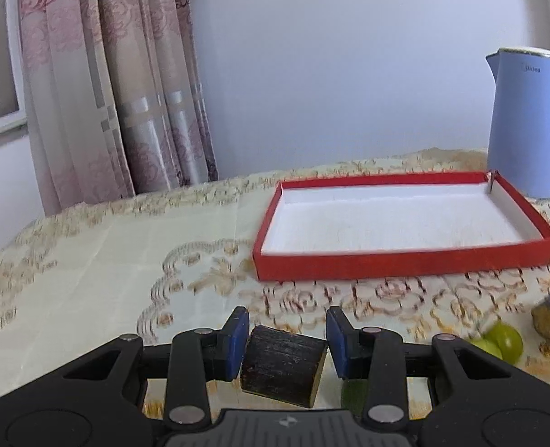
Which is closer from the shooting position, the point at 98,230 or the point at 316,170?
the point at 98,230

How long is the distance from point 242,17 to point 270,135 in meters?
0.471

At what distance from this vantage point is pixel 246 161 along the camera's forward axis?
4.366ft

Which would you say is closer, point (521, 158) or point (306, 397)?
point (306, 397)

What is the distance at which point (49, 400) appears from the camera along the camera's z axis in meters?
0.056

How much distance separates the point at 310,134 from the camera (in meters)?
1.202

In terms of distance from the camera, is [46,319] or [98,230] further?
[98,230]

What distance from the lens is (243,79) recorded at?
46.67 inches

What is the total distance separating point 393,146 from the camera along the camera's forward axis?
1.120 meters

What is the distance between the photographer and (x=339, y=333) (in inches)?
4.40

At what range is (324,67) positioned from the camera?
1071mm

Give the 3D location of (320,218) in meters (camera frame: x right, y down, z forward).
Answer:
(0.057, -0.007, 0.427)

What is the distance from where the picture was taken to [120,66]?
761mm

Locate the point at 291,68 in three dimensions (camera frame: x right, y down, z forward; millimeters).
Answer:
(53, -547, 1112)

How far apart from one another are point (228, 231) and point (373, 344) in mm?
354

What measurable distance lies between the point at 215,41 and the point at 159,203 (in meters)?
0.878

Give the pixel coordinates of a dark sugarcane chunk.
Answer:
(283, 365)

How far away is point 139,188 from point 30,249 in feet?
1.508
